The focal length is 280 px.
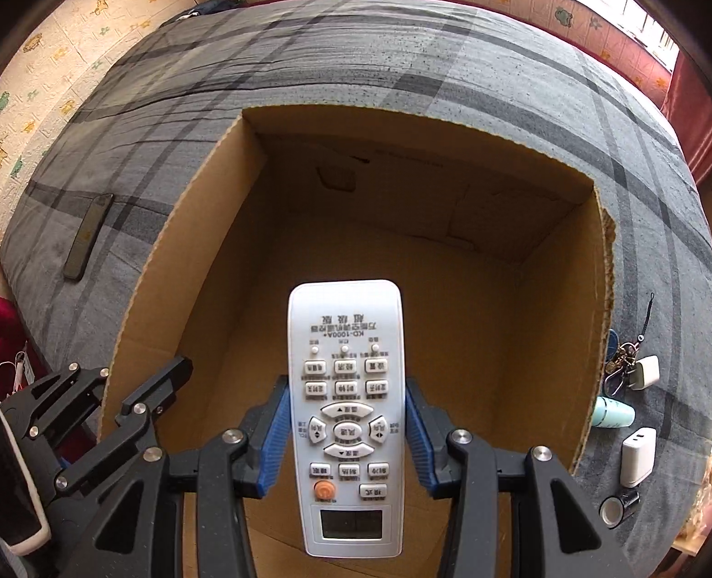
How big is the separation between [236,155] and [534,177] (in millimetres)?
176

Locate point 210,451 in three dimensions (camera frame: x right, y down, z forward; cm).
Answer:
(-4.2, 4.6, 6.3)

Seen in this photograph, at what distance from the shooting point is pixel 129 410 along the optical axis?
9.9cm

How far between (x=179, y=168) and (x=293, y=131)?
0.251 metres

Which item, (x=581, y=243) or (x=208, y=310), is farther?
(x=208, y=310)

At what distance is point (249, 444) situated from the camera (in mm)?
69

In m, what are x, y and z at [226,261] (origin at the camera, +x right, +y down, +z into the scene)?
(-0.088, -0.020, 0.176)

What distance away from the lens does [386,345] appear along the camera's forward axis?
0.107 meters

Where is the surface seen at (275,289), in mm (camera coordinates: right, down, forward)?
(-65, 0, 222)

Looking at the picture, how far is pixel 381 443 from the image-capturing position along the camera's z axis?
9.9 centimetres

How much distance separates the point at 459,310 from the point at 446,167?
0.351 ft

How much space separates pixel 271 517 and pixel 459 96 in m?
0.498

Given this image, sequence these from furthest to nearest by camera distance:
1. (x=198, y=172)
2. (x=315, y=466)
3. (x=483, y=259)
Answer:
(x=483, y=259), (x=198, y=172), (x=315, y=466)

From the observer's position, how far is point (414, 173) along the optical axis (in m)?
0.163

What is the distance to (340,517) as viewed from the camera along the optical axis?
92 mm

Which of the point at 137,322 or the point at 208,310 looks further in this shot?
the point at 208,310

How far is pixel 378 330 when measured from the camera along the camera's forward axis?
10.8 centimetres

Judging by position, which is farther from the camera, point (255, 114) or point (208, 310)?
point (208, 310)

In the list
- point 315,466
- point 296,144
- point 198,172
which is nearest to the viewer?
point 315,466

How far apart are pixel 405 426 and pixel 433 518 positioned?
0.133 m

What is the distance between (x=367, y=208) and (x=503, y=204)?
102 millimetres

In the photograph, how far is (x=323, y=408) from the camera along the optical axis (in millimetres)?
102

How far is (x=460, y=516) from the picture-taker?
44 mm
